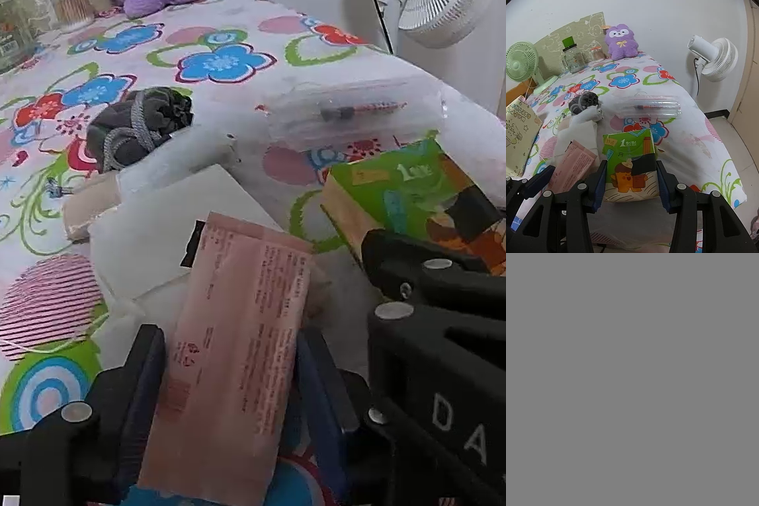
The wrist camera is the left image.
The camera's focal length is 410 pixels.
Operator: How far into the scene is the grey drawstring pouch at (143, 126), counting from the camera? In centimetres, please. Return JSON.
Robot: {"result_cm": 19.9}
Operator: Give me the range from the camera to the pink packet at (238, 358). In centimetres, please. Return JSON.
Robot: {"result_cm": 11.8}
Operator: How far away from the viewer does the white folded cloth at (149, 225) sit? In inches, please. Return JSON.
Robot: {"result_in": 6.3}
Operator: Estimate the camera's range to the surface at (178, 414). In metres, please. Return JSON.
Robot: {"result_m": 0.109}
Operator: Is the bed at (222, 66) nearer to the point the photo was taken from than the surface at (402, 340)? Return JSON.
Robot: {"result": false}
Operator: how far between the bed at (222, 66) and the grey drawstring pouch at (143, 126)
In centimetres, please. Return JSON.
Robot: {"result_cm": 13.8}
